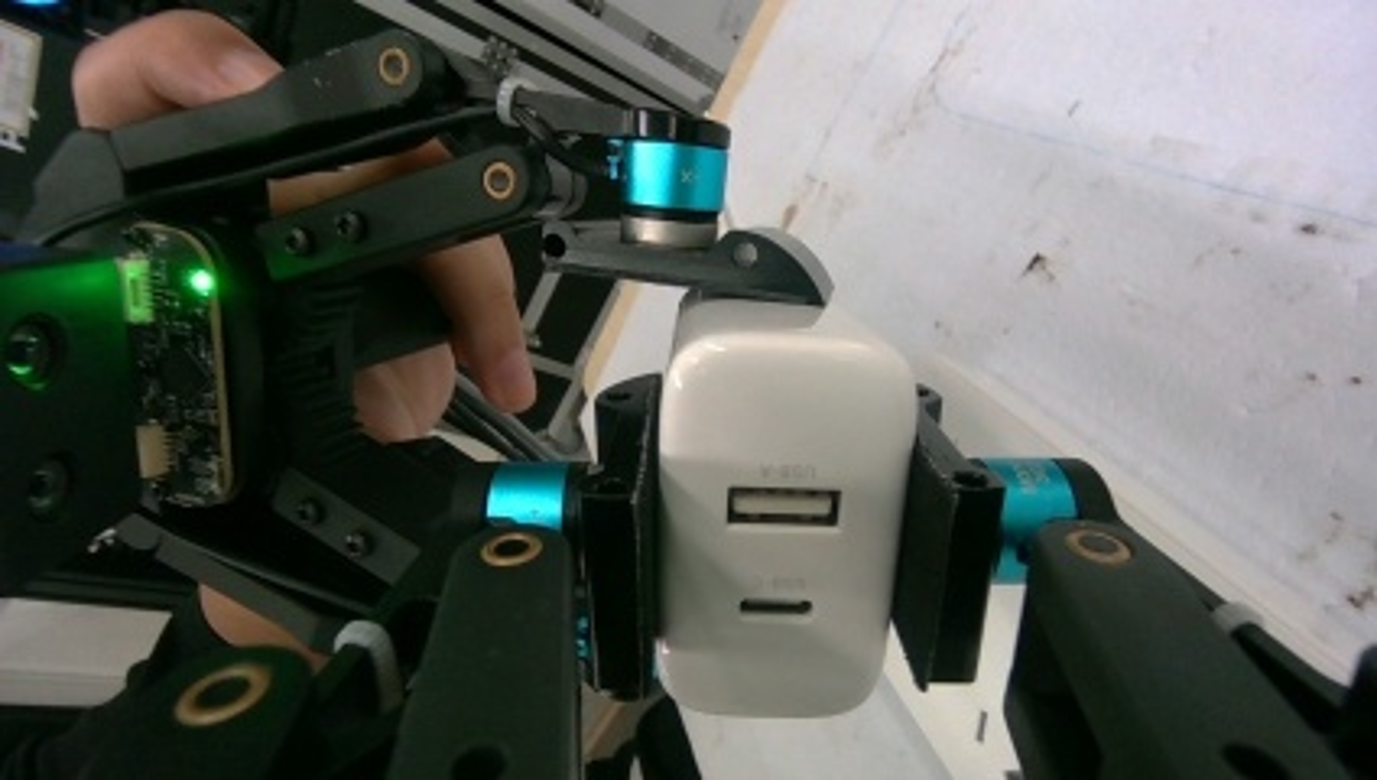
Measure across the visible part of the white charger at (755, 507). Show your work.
Actual size: about 2.9 cm
Edge pixels: (665, 499), (901, 522)
Apparent size = sqrt((901 - 665)^2 + (522 - 499)^2) = 237 px
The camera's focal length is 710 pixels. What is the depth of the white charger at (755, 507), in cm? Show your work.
Depth = focal length * actual size / apparent size = 710 * 2.9 / 237 = 8.7 cm
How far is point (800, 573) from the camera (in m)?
0.09
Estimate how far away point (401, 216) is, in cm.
11.7
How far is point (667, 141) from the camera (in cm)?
10.5
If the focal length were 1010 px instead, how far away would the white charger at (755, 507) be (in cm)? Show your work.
Depth = focal length * actual size / apparent size = 1010 * 2.9 / 237 = 12.4 cm
